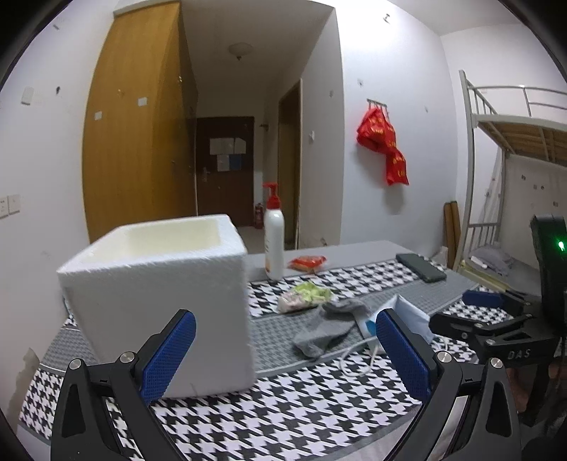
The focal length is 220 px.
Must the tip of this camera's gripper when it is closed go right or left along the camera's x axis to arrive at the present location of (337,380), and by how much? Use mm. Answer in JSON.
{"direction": "right", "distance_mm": 62}

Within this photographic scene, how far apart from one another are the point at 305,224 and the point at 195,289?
6.764 feet

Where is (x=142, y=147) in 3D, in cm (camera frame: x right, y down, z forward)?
(-90.7, -63.2, 106.7)

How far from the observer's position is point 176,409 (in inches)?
6.43

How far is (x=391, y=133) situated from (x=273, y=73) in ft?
7.929

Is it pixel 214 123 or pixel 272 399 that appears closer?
pixel 272 399

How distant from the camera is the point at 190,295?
0.493 ft

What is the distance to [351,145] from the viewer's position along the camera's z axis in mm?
1366

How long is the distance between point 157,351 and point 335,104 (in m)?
1.753

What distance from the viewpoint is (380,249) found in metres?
0.652

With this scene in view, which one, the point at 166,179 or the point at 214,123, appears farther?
the point at 214,123

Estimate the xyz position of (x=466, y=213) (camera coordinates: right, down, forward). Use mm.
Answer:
(1207, -219, 1072)

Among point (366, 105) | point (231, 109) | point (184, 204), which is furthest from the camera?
point (231, 109)

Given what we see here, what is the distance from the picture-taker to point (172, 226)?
0.276 metres

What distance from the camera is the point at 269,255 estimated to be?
1.463ft

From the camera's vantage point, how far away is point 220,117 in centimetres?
329.1

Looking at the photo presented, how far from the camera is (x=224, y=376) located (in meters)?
0.185

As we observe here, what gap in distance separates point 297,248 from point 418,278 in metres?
1.981

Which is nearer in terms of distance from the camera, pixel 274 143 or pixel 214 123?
pixel 274 143

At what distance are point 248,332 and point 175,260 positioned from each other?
0.089 meters

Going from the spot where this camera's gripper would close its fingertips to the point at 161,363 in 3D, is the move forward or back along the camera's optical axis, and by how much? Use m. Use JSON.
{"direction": "back", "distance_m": 0.063}

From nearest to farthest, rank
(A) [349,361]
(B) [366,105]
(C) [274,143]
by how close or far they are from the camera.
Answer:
(A) [349,361]
(B) [366,105]
(C) [274,143]

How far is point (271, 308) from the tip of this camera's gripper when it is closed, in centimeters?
24.6

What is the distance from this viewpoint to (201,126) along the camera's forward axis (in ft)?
10.644

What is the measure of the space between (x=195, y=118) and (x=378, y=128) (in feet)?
10.316

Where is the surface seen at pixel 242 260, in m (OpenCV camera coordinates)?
(-0.032, 0.011, 0.158)

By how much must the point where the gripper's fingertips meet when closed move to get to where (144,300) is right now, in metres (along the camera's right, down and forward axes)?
(-0.107, 0.007, 0.007)
